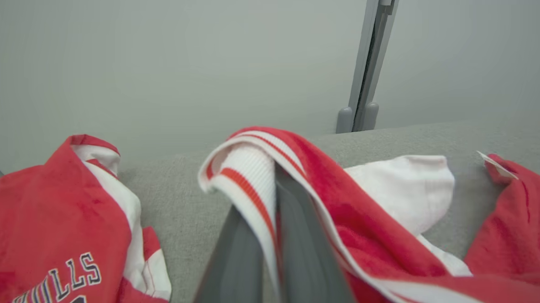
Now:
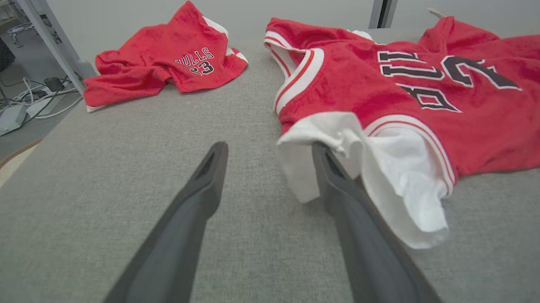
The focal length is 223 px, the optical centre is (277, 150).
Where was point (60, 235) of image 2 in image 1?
out of view
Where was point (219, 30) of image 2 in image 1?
[121, 202]
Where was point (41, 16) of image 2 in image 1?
out of view
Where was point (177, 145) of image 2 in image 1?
out of view
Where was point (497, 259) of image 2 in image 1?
out of view
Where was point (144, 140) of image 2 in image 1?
out of view
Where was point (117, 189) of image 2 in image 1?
out of view
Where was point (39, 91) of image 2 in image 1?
out of view
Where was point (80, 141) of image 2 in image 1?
out of view
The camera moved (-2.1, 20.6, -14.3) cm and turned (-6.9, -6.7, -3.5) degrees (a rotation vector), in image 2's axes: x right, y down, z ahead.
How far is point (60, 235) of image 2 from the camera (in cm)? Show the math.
Match in image 1: out of view, so can't triangulate
Estimated depth ≈ 16.5 cm
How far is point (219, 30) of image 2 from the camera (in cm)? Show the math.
Match in image 1: (121, 202)
Lens distortion: small
Corrected for the turn = (121, 202) rotated by (6.9, 6.7, 3.5) degrees = (157, 164)
Disparity in y = 164 - 30 = 134 px
Pixels from centre = 164 - 150 = 14 px
Depth = (focal length · move down - pixels from centre · move ahead) / disparity = (223 · 20.6 - 14 · (-14.3)) / 134 = (4593.8 - (-200.2)) / 134 = 4794 / 134 = 35.8 cm
